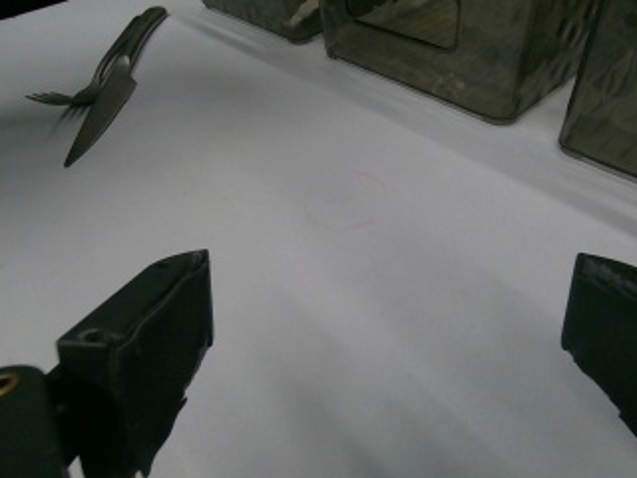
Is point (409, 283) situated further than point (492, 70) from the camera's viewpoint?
No

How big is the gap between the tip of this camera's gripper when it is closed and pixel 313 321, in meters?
0.06

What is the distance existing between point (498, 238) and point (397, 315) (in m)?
0.06

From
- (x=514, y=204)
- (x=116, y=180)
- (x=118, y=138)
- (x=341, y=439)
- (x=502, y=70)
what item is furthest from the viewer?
(x=118, y=138)

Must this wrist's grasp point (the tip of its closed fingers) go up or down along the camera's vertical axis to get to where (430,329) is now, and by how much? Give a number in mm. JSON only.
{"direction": "down", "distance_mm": 25}

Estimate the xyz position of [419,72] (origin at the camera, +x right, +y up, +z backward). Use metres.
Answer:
(0.058, 0.095, -0.244)

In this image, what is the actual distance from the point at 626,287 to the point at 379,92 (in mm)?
213

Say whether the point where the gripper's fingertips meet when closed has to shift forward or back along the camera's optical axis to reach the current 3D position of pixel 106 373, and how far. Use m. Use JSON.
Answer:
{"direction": "back", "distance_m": 0.051}

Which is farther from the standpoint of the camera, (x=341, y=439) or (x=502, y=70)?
(x=502, y=70)

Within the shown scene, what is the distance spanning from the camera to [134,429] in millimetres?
64

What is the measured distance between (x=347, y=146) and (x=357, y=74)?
0.08 m

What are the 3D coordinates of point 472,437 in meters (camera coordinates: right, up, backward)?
(0.045, -0.058, -0.123)

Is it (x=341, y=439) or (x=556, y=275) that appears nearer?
(x=341, y=439)

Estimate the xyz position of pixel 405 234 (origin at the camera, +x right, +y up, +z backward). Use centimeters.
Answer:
(3.7, 0.2, -18.1)

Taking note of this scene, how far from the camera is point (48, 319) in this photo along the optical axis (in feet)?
0.60

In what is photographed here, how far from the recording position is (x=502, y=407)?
0.13 m

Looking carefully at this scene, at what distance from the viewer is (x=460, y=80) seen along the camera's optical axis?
0.734 ft

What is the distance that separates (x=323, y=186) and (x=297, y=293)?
0.06 metres

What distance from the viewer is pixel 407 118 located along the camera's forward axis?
23.8 cm

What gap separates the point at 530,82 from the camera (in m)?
0.21

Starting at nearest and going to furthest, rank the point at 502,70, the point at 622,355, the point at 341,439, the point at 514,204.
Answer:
the point at 622,355 < the point at 341,439 < the point at 514,204 < the point at 502,70

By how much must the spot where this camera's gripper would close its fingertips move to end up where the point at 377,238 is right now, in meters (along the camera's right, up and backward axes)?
(0.009, 0.007, -0.070)

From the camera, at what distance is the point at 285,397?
14.2cm

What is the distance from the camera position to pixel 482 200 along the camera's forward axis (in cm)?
18.7

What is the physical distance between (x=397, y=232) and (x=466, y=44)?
10.4 cm

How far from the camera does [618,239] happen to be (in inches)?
6.30

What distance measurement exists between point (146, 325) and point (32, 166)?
9.88 inches
